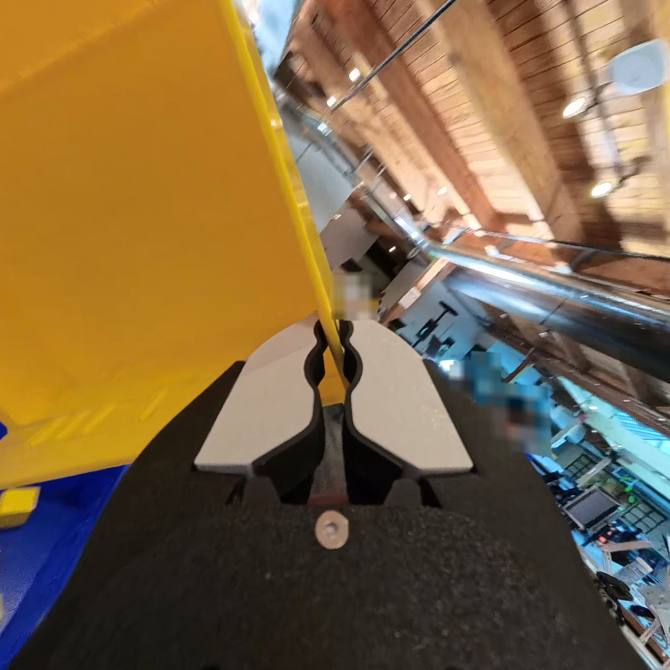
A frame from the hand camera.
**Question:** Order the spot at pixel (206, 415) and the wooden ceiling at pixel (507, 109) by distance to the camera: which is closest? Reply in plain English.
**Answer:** Weighing the spot at pixel (206, 415) against the wooden ceiling at pixel (507, 109) for camera distance, the nearer is the spot at pixel (206, 415).

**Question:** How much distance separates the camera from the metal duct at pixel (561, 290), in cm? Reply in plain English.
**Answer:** The estimated depth of the metal duct at pixel (561, 290) from the camera is 337.7 cm.

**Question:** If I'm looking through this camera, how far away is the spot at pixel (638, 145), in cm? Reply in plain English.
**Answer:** Seen from the camera, the spot at pixel (638, 145) lies at a depth of 230.0 cm.

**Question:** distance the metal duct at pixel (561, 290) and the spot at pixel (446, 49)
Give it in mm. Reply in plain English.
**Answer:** The distance from the metal duct at pixel (561, 290) to the spot at pixel (446, 49) is 2777 mm.

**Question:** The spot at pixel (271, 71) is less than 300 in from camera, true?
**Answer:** Yes

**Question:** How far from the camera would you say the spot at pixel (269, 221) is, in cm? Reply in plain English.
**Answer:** The spot at pixel (269, 221) lies at roughly 17.5 cm from the camera.

